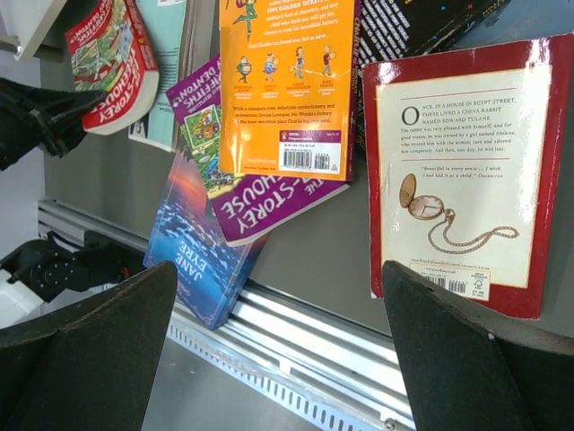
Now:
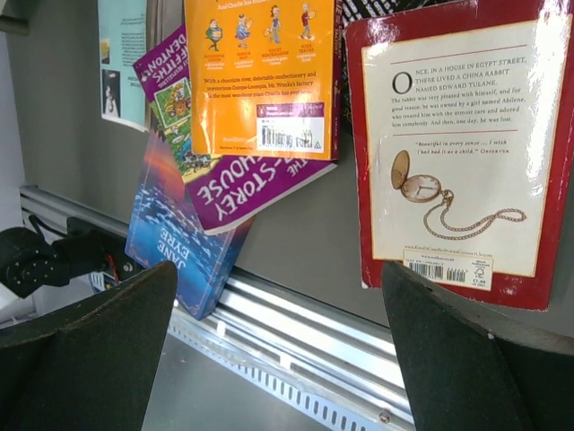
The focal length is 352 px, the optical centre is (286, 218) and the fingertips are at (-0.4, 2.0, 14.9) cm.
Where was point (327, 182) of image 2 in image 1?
[340, 202]
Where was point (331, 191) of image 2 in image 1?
[343, 210]
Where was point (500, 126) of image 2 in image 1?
[494, 154]
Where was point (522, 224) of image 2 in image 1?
[515, 240]
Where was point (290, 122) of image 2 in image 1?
[310, 147]
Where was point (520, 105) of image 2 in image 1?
[511, 137]
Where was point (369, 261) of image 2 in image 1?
[377, 273]
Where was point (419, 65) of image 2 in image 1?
[425, 101]
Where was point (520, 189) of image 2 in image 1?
[513, 209]
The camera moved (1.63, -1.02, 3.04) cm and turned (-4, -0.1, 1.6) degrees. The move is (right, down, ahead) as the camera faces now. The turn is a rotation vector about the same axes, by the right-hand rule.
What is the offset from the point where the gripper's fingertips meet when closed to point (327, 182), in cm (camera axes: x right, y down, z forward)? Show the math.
Same point in image 1: (340, 202)
Lens distortion: small
Without the rotation = (340, 202) rotated by (4, 0.1, -1.6) degrees = (340, 176)
Parallax in x = 340 - 327 = 13 px
Pixels from centre = 340 - 286 = 54 px
Depth = (focal length · move right - pixels from centre · move ahead) / parallax = (352 · 1.63 - 54 · 3.04) / 13 = (573.76 - 164.16) / 13 = 409.6 / 13 = 31.5 cm
Right of the camera = (x - centre x) · depth / focal length = (327 - 286) · 31.5 / 352 = 3.7 cm
Down from the camera = (y - centre y) · depth / focal length = (182 - 218) · 31.5 / 352 = -3.2 cm
From the fingertips = (right, down, depth) - fingertips = (3.7, -3.2, 31.5) - (-0.4, 2.0, 14.9) = (4.1, -5.2, 16.6) cm
Between the fingers? no
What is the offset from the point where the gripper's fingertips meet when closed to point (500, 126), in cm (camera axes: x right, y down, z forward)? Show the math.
Same point in image 1: (494, 154)
Lens distortion: small
Without the rotation = (494, 154) rotated by (4, 0.1, -1.6) degrees = (496, 122)
Parallax in x = 496 - 500 = -4 px, too small to triangulate
Depth by eye ≈ 21.1 cm
Right of the camera = (x - centre x) · depth / focal length = (500 - 286) · 21.1 / 352 = 12.8 cm
Down from the camera = (y - centre y) · depth / focal length = (126 - 218) · 21.1 / 352 = -5.5 cm
From the fingertips = (right, down, depth) - fingertips = (12.8, -5.5, 21.1) - (-0.4, 2.0, 14.9) = (13.2, -7.5, 6.2) cm
Between the fingers? no
